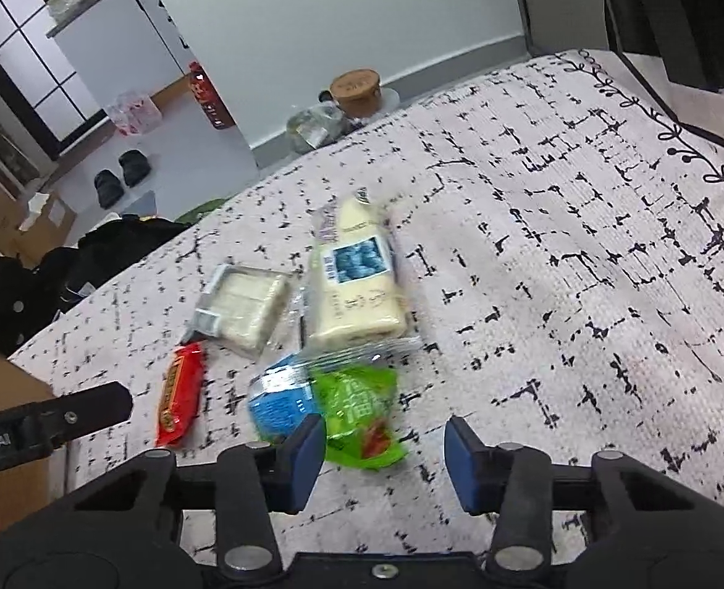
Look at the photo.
closer to camera: pixel 89,197 or pixel 580,29?
Pixel 580,29

is the camera less than 200 cm away from pixel 361,27
Yes

I need the actual distance from pixel 580,29 to pixel 496,50, not the on-screen one. Measure in centimeters.
34.3 cm

How far back from the lens is pixel 301,164? Measure in centimeters.
38.7 cm

How far away from the viewer does pixel 212,77 sit? Measure in centimeters.
118.2 cm

How far is pixel 36,227 from where the picture was taken? Measure in centimeters.
153.7 cm

Checking: how far is pixel 301,164 from pixel 89,197? Measure in centimeters.
196.2 cm

